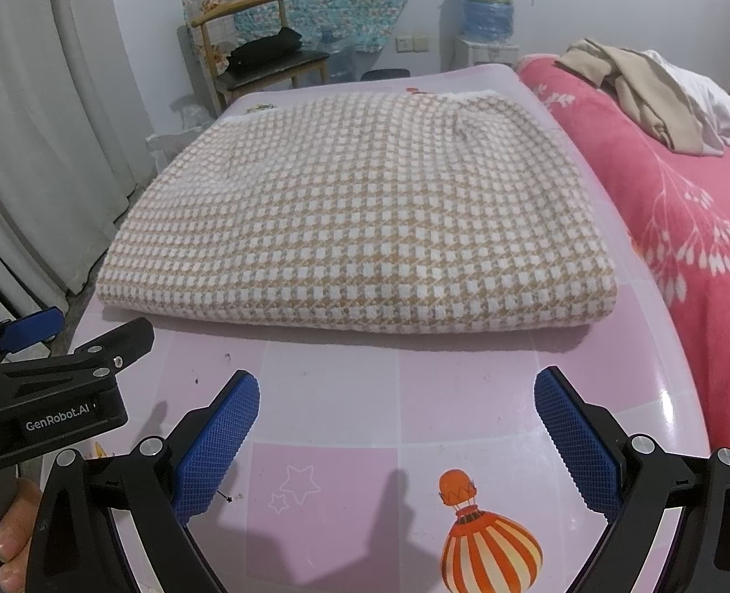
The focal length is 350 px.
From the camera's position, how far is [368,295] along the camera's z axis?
21.4 centimetres

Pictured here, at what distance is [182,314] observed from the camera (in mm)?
249

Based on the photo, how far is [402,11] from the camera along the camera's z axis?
4.178 feet

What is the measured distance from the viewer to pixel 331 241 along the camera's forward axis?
0.227 metres

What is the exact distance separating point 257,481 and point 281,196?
20.5cm

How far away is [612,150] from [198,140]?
511 mm

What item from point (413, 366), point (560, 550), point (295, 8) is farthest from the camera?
point (295, 8)

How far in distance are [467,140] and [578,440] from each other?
0.274 m

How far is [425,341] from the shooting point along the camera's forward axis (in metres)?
0.230

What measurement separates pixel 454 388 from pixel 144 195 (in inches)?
13.99

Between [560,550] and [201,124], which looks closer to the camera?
[560,550]

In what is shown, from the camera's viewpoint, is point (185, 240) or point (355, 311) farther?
point (185, 240)

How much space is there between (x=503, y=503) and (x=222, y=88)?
4.420 ft

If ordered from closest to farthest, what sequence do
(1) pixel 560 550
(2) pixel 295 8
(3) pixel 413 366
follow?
1. (1) pixel 560 550
2. (3) pixel 413 366
3. (2) pixel 295 8

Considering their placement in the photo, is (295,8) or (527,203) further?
(295,8)

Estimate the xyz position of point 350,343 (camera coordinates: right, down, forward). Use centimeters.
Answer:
(-1.0, 3.3, 23.9)

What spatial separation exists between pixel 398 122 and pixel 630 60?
48.8 cm

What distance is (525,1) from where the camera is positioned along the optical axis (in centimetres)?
105.2

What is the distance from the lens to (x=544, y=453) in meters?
0.171

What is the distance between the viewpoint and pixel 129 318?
0.923 ft

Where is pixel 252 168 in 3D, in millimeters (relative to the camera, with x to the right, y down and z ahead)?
(-110, -121, 302)

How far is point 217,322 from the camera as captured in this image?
265 millimetres

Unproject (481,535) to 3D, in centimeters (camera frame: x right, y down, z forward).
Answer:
(6.0, 13.4, 14.9)
